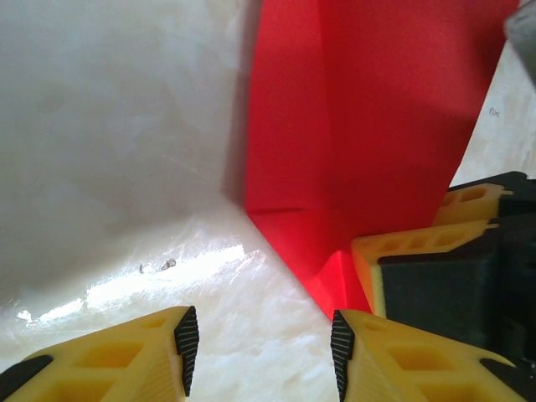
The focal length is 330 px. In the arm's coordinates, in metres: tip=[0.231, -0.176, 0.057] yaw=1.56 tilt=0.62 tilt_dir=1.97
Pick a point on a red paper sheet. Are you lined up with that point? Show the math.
Red paper sheet: pixel (354, 102)
Where the gripper would land if it went straight down: (202, 268)
Gap right in the image ~ 0.063 m
Gap up in the image ~ 0.066 m
Image right, in the arm's axes = (cos(yaw), sin(yaw)) = (cos(1.56), sin(1.56)) = (0.011, 1.000)
Image up, in the arm's axes = (-sin(yaw), cos(yaw)) = (-1.000, 0.011)
Move = gap right * image right + gap up * image up = 0.063 * (0.011, 1.000) + 0.066 * (-1.000, 0.011) = (-0.065, 0.064) m
Target = tip + move = (0.231, -0.176) + (-0.065, 0.064) = (0.166, -0.112) m
Length of the move = sqrt((-0.065)**2 + 0.064**2) = 0.091 m
Lined up (within 0.02 m)? 0.091 >= 0.02, so no
